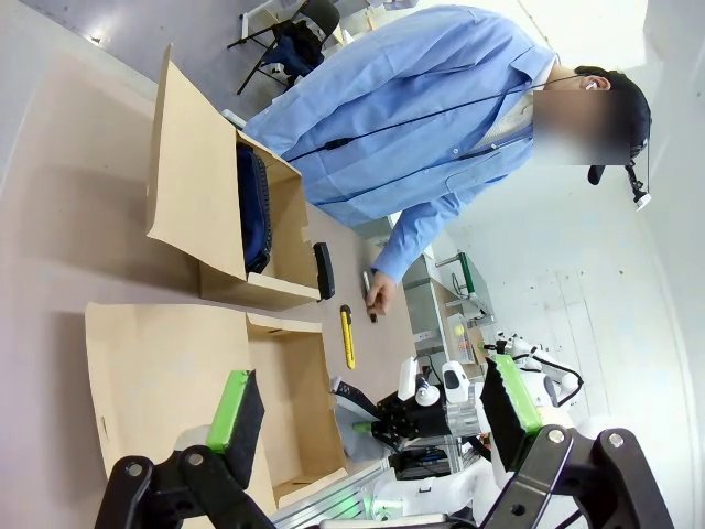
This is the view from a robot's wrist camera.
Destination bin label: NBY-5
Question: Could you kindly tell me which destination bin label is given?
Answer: The destination bin label is NBY-5.

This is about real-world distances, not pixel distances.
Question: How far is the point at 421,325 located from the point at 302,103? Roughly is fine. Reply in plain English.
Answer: The point at 421,325 and the point at 302,103 are 1.5 metres apart.

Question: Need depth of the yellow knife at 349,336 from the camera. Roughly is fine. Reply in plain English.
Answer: The yellow knife at 349,336 has a depth from the camera of 0.9 metres.

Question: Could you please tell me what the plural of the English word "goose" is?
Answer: The plural of "goose" is "geese".

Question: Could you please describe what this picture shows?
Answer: A person in a blue shirt and dark cap stands at a table holding two open cardboard boxes and a few small items, with black and green gripper jaws in the foreground and robotic equipment nearby.

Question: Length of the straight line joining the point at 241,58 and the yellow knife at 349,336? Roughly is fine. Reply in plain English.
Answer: The segment joining the point at 241,58 and the yellow knife at 349,336 has a length of 2.3 metres.

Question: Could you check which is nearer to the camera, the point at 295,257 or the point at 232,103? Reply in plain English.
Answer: Between the point at 295,257 and the point at 232,103, the one that comes first in depth is the point at 295,257.

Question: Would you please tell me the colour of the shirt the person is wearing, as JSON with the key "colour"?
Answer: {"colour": "blue"}

